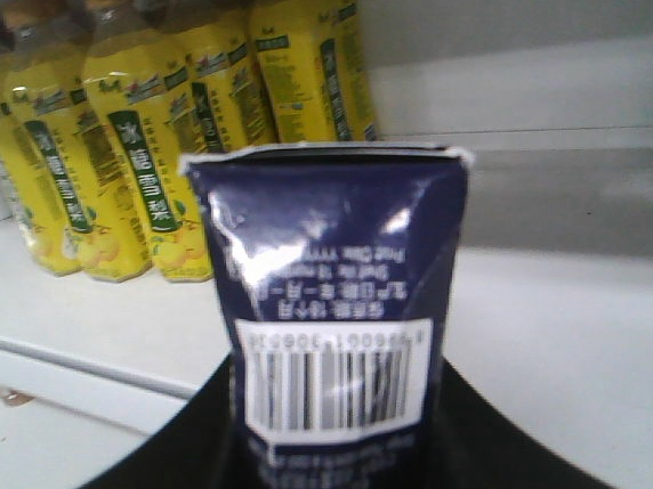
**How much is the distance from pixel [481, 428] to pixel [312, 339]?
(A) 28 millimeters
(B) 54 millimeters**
(A)

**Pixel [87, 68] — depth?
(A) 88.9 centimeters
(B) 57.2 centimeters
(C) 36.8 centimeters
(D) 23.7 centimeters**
(C)

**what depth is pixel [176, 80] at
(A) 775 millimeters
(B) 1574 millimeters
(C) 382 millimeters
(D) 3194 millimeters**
(C)

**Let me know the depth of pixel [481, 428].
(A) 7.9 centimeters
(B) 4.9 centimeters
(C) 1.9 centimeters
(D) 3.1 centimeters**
(A)

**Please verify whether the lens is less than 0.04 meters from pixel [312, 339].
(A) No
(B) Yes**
(A)

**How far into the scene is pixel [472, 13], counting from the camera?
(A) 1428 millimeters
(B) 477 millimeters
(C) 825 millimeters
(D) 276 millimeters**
(B)

